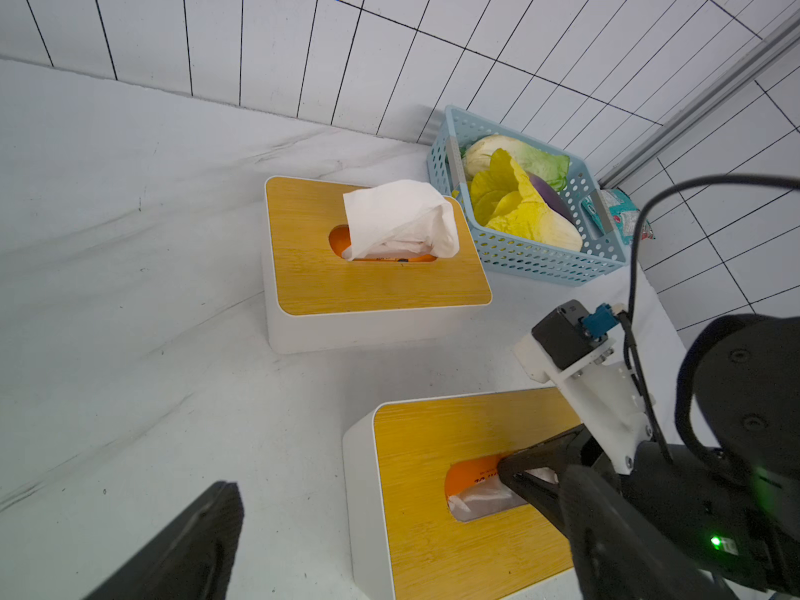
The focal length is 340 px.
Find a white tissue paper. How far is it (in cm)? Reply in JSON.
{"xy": [401, 217], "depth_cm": 26.6}
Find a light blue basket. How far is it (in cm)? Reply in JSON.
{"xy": [511, 255], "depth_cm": 45.3}
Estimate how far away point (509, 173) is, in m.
0.428
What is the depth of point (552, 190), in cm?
49.4
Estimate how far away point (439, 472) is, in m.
0.244
